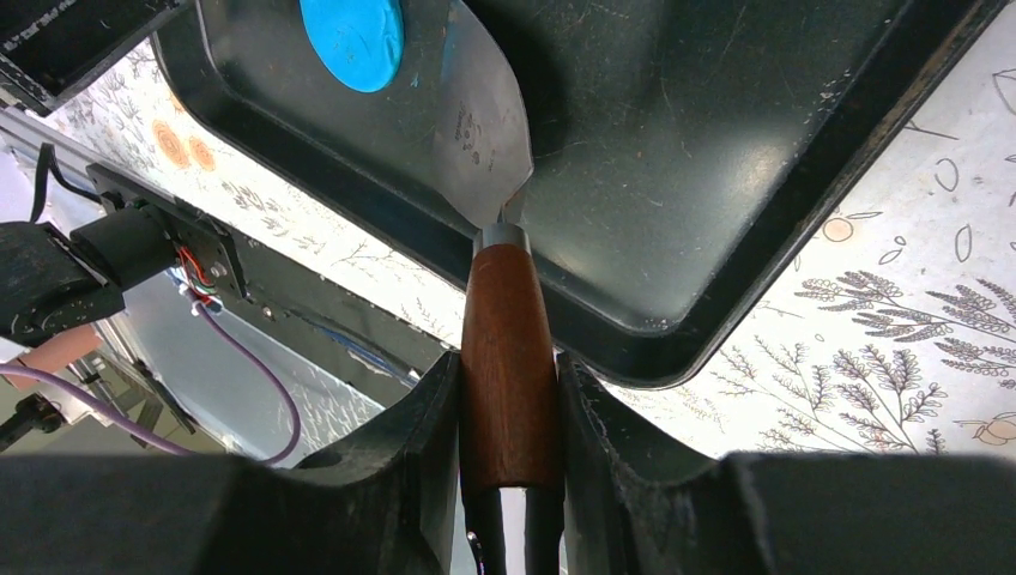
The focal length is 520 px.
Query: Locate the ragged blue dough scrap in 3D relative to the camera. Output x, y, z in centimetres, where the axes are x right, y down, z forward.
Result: (-7.2, -12.1, 23.3)
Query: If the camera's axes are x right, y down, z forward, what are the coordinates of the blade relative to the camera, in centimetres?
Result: (-1.3, -6.6, 21.3)
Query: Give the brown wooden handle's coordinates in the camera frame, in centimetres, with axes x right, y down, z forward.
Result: (-0.1, 2.9, 11.3)
